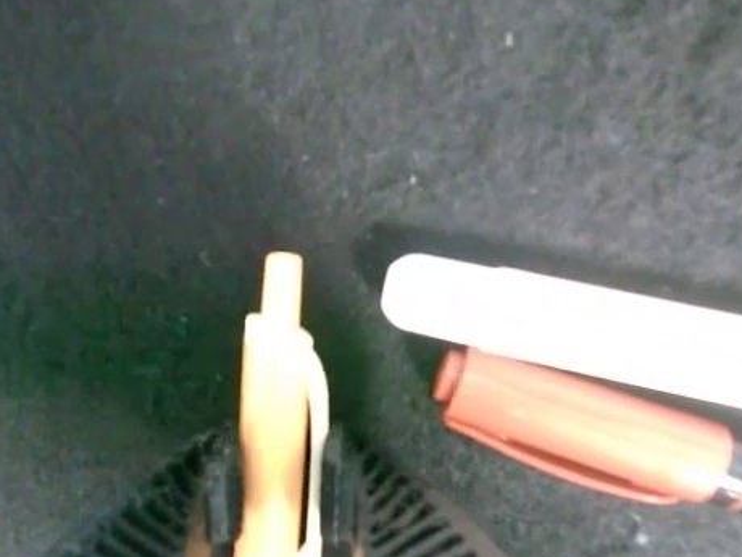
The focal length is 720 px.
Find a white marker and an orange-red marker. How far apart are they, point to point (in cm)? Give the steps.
White marker: pixel (605, 328), depth ≈ 10.9 cm
Orange-red marker: pixel (581, 430), depth ≈ 11.1 cm
Offset in the image plane ≈ 1.6 cm
Depth offset = 11.1 − 10.9 = 0.2 cm
Total distance = √(offset in the image plane² + depth offset²) = √(1.6² + 0.2²) = 1.6 cm
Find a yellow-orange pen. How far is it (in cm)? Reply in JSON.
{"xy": [270, 427], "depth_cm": 12.1}
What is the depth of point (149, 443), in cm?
13.4
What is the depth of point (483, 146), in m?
0.11
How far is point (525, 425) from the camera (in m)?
0.11
